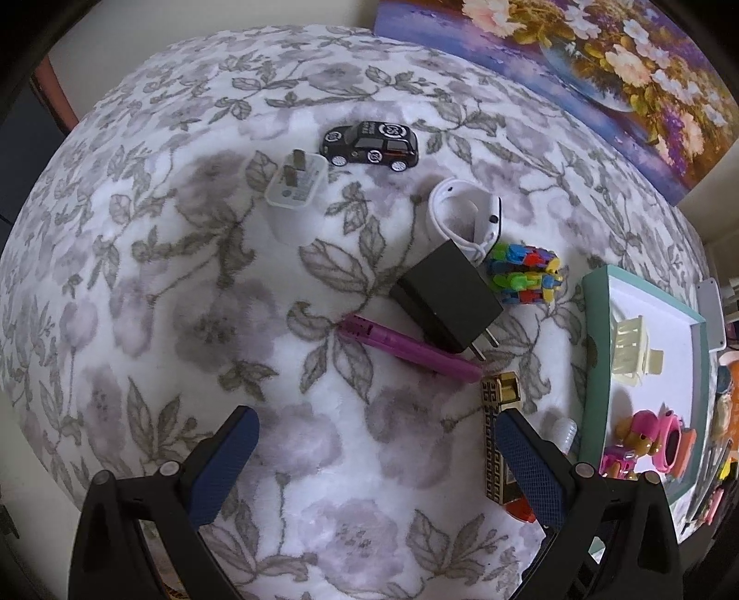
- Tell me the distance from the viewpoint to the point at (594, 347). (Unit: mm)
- 164 millimetres
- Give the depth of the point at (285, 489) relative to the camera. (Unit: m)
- 0.137 metres
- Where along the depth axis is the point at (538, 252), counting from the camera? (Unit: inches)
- 5.9 inches
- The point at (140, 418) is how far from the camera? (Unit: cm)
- 13.3 centimetres
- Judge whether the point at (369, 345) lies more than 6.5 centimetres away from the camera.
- yes
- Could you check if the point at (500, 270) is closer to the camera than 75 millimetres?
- no
